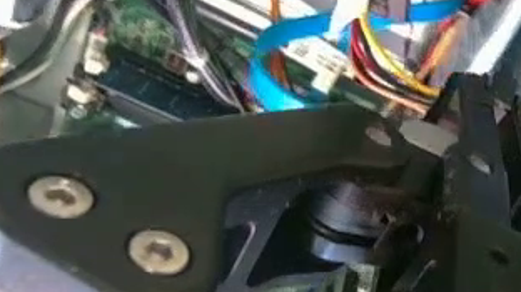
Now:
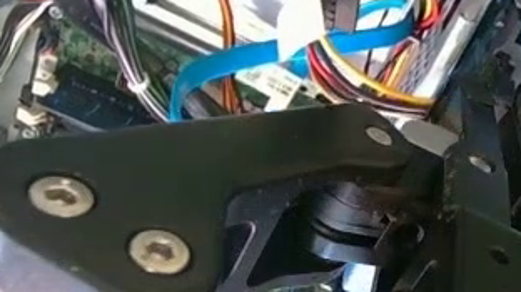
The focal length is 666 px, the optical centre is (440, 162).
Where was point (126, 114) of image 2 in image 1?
[172, 93]
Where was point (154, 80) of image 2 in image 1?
[212, 55]
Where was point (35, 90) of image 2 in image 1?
[88, 69]
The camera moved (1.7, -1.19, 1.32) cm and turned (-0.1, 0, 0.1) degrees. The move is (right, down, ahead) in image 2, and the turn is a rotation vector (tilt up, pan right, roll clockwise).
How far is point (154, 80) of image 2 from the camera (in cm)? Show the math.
In image 1: (212, 55)
Lens distortion: small
Without the rotation = (212, 55) rotated by (0.1, 0, -0.1) degrees = (212, 54)
Disparity in x = 212 - 154 = 58 px
Pixels from centre = 212 - 440 = -228 px
Depth = (focal length × move right - pixels from centre × move ahead) / disparity = (666 × 1.7 - (-228) × 1.32) / 58 = (1132.2 - (-300.96)) / 58 = 1433.16 / 58 = 24.7 cm
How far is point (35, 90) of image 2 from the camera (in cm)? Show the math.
In image 1: (88, 69)
Lens distortion: too large to triangulate
Depth ≈ 29.7 cm
